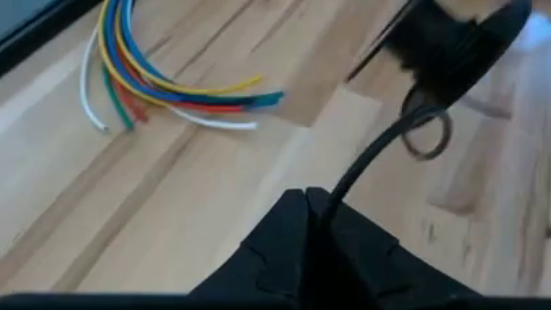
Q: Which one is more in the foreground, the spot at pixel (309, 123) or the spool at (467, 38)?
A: That would be the spool at (467, 38).
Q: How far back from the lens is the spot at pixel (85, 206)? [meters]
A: It's 0.297 meters away.
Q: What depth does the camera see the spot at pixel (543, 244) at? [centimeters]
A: The camera is 28.4 centimeters from the spot at pixel (543, 244).
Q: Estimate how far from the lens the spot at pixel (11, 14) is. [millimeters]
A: Approximately 1914 millimeters.
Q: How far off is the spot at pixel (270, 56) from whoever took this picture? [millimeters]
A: 400 millimeters or so.
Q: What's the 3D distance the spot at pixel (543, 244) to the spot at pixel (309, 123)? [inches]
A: approx 6.9 inches
